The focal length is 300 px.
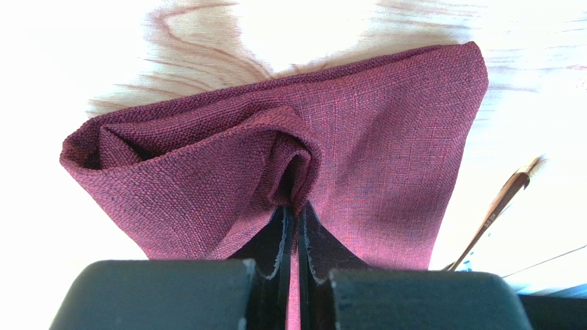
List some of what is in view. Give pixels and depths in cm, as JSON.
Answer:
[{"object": "napkin", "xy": [385, 151], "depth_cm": 14.3}]

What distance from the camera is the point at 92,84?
0.10 m

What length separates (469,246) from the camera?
0.26 meters

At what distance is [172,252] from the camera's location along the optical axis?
117mm

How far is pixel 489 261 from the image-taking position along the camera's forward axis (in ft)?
0.99

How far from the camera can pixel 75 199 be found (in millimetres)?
121

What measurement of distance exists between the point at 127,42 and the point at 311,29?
0.06 meters

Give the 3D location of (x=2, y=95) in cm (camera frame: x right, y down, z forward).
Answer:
(-8.8, -2.1, 9.2)

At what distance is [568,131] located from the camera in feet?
0.62

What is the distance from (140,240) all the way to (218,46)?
3.01 inches

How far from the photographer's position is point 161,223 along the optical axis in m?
0.11

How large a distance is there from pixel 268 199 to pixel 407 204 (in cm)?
8.6

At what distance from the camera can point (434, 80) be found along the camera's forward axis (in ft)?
0.40

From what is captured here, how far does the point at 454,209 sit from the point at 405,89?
0.430 feet

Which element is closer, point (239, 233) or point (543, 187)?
point (239, 233)

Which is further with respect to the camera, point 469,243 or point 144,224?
point 469,243

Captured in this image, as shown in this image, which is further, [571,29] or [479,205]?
[479,205]

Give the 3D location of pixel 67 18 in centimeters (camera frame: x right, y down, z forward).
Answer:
(-6.3, -4.1, 8.4)
